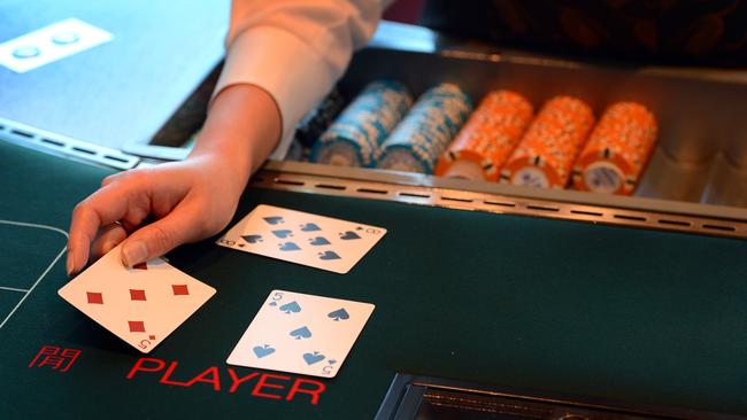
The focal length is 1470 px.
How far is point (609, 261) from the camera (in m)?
0.911
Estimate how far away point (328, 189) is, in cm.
98.3
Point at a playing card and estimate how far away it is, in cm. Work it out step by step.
Location: (302, 238)
Endpoints: (229, 231), (374, 245)
Size in the image = √((374 − 229)² + (245 − 231)²) = 146 px
Physical size ≈ 9.2 cm
Depth = focal length × physical size / size in the image = 1470 × 9.2 / 146 = 92.6 cm
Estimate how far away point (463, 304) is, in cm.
86.9
